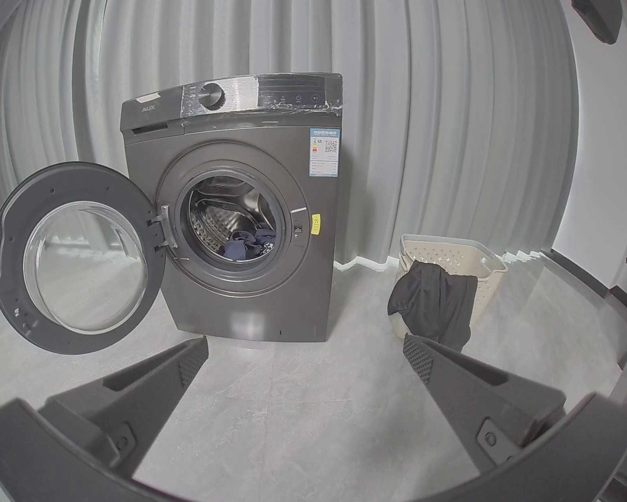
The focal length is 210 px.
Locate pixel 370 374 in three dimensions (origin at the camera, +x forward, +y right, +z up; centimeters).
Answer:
(65.9, 19.7, -42.9)

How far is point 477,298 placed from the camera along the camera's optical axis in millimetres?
643

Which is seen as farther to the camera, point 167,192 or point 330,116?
point 167,192

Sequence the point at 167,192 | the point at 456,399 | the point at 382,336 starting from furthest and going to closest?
1. the point at 382,336
2. the point at 167,192
3. the point at 456,399

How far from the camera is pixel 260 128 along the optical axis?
418 millimetres

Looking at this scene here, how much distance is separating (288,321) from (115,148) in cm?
137.4

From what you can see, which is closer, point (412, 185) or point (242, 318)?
point (242, 318)

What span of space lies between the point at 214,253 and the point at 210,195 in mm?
261

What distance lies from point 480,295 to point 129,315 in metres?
1.11

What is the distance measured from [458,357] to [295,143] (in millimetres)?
478

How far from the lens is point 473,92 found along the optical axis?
32.50 inches

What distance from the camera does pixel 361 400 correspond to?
0.58 m

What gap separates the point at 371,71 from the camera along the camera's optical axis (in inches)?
31.86

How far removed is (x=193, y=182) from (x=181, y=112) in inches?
7.04

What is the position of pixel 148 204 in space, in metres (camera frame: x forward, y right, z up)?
(0.449, -0.434, 0.115)

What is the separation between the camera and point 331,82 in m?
0.38

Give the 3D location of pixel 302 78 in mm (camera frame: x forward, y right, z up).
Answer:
(372, -20, 378)

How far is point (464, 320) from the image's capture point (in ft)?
2.04

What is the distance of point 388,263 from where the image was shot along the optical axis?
129.1 cm

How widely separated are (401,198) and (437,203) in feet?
0.77

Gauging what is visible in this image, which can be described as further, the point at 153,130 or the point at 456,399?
the point at 153,130

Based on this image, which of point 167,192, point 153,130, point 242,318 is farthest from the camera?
point 242,318

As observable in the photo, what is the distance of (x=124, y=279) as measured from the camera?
0.42 metres
